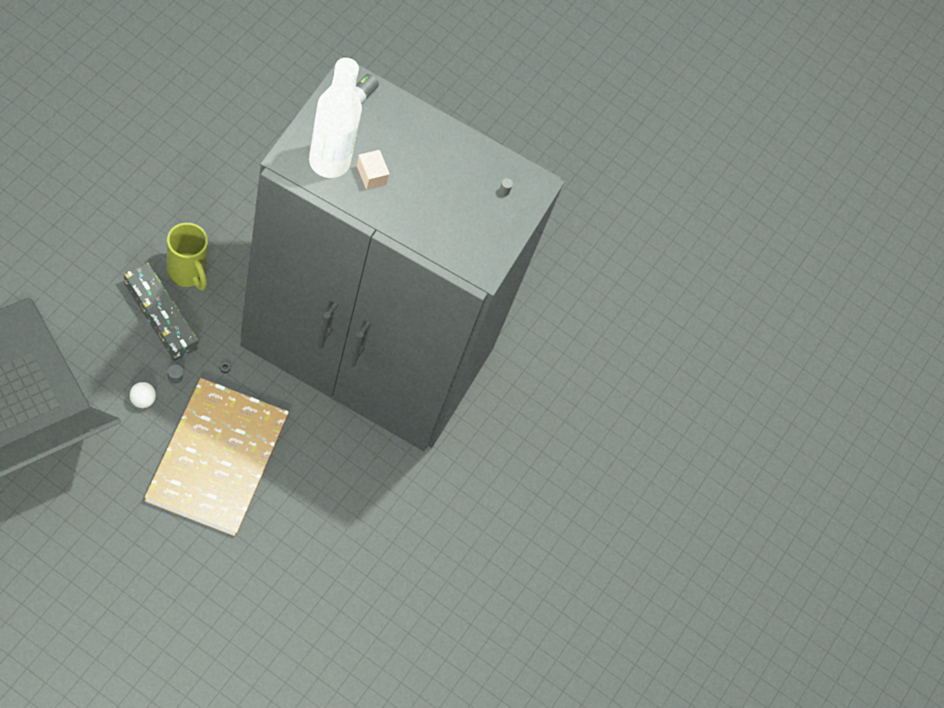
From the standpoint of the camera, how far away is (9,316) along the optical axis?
2850 mm

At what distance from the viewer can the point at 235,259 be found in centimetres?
298.7

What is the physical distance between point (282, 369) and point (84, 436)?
428 millimetres

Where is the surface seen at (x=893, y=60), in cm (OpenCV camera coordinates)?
(87.3, -60.7, 345.6)

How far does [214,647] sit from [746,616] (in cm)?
90.2

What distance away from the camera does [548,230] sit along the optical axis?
313.0 centimetres

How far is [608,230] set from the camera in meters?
3.152

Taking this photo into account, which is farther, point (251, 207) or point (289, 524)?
point (251, 207)

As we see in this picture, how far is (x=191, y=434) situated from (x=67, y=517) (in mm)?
243

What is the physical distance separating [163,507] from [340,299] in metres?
0.487

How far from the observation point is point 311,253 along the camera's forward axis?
252.4cm

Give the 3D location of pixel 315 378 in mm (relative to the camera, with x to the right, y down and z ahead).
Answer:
(-268, 42, 2866)

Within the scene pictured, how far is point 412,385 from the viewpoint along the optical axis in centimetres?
270.7

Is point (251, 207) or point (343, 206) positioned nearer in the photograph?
point (343, 206)

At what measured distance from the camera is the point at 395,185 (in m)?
2.440

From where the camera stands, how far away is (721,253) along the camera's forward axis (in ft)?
10.416

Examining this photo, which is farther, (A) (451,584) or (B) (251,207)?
(B) (251,207)
